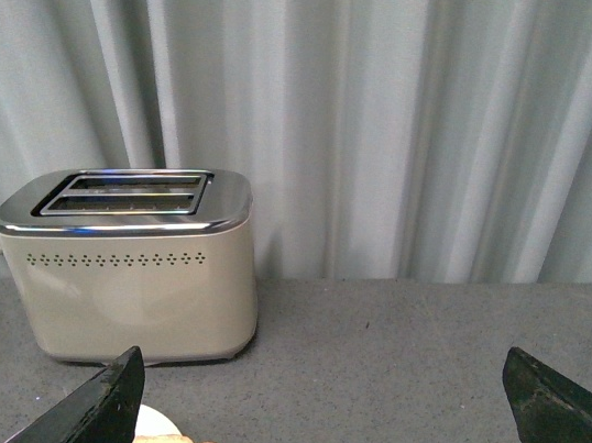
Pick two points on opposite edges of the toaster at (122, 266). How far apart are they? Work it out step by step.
Real size ~ 23.7 cm
Opposite edges: (11, 270), (253, 263)
Apparent size = sqrt((253 - 11)**2 + (270 - 263)**2) = 242 px
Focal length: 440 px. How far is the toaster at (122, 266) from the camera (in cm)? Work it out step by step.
Depth = focal length * real size / apparent size = 440 * 23.7 / 242 = 43.1 cm
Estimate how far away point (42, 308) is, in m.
0.44
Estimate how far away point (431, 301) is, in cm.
60.4
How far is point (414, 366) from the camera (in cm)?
49.5
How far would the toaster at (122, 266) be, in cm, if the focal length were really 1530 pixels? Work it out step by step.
Depth = focal length * real size / apparent size = 1530 * 23.7 / 242 = 149.8 cm
